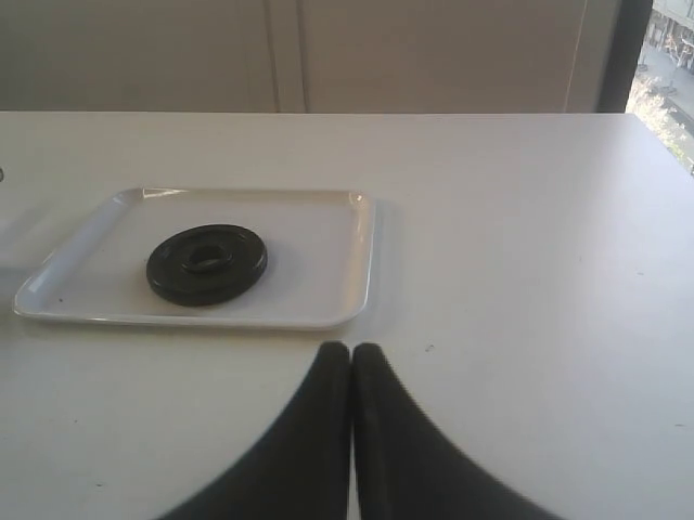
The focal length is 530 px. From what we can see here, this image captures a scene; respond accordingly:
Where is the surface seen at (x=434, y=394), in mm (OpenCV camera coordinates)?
(56, 101, 338)

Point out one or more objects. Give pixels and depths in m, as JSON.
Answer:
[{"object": "black plate", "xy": [207, 263], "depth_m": 0.430}]

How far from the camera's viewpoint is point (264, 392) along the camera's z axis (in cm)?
34.5

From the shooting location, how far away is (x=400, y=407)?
86mm

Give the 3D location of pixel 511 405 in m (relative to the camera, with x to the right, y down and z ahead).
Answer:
(0.101, 0.105, 0.330)

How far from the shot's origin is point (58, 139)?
2.359ft

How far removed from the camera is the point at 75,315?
408 mm

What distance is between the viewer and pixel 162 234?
508 mm

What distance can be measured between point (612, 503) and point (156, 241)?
1.332ft

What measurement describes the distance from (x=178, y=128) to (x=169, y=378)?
18.33 inches

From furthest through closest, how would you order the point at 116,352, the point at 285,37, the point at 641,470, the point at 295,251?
the point at 285,37 → the point at 295,251 → the point at 116,352 → the point at 641,470

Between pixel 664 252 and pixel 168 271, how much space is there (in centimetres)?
41.2

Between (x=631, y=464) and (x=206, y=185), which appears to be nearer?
(x=631, y=464)

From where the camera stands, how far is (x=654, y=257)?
0.453 meters

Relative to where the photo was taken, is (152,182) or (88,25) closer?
(152,182)

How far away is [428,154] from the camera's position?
0.640 metres

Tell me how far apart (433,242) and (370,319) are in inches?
4.63

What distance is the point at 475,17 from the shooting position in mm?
800
